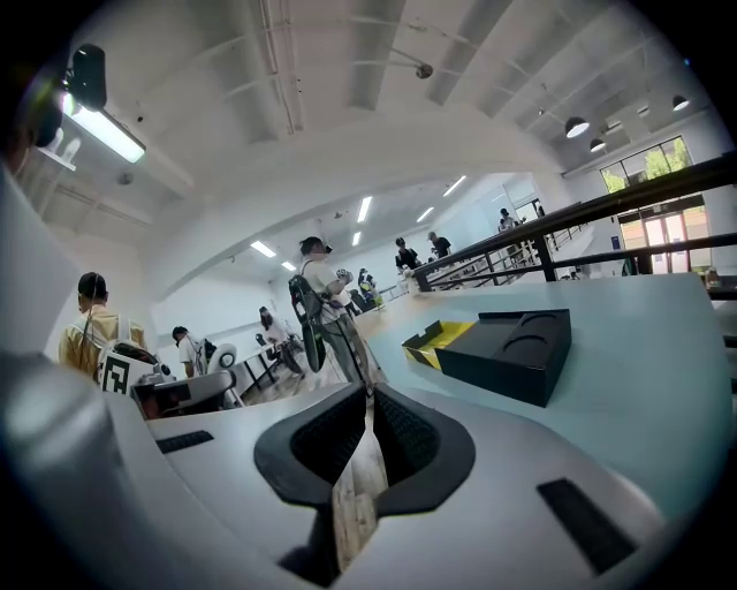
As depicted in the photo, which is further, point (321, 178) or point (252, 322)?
point (252, 322)

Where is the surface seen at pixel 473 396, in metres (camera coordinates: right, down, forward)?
(0.202, 0.199, 0.283)

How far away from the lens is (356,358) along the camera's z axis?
4.732ft

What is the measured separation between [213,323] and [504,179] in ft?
24.969

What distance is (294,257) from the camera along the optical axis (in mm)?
5047

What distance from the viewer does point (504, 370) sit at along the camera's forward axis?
0.763 feet

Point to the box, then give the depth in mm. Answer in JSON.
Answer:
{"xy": [513, 347], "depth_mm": 251}

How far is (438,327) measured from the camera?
2.034 feet

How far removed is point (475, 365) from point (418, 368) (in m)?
0.212

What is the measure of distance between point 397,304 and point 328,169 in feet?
5.769

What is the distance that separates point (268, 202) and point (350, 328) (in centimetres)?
167.3

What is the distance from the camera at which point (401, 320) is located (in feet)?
3.521

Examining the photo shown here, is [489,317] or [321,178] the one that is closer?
[489,317]

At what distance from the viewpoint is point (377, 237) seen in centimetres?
505.7

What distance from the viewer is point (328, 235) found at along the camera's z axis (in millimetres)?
4765

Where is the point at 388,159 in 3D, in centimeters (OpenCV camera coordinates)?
(23.2, -178.1, 191.7)

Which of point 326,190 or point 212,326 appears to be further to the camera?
point 212,326

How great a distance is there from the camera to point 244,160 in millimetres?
1492
